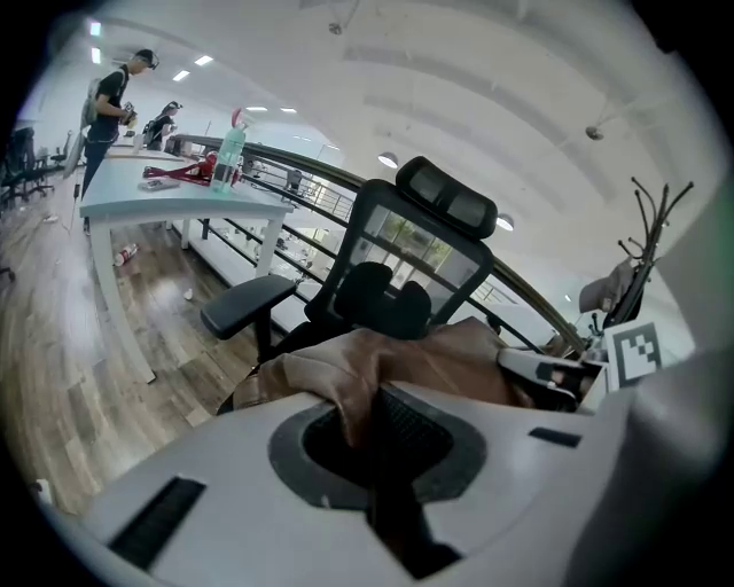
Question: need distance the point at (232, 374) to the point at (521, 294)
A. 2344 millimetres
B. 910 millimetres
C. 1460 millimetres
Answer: C

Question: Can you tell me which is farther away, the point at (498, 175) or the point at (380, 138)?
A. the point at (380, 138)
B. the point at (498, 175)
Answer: A

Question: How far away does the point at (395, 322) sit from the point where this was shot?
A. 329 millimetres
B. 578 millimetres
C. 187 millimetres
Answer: B

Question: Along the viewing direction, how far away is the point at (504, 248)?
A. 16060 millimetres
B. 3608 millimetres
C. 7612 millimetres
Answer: B

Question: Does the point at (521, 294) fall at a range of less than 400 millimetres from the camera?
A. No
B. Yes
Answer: A

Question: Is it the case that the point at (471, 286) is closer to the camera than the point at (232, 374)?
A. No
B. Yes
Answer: B

